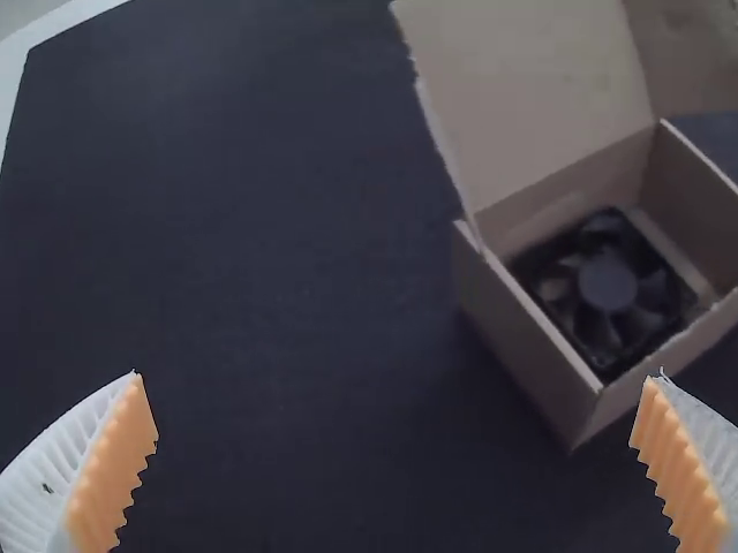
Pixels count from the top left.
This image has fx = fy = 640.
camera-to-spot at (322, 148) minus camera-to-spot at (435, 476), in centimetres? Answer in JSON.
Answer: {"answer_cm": 16.5}
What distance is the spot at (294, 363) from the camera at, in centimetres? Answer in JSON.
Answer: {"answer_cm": 41.2}
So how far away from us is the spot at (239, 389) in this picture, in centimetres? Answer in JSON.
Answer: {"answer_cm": 40.4}
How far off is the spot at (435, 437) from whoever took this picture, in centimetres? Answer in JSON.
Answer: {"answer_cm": 37.5}
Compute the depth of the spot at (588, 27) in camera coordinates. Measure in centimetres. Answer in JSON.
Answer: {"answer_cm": 34.4}
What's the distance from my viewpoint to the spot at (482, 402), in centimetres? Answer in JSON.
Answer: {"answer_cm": 38.6}
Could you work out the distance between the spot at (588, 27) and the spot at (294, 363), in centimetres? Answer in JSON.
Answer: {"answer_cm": 28.8}
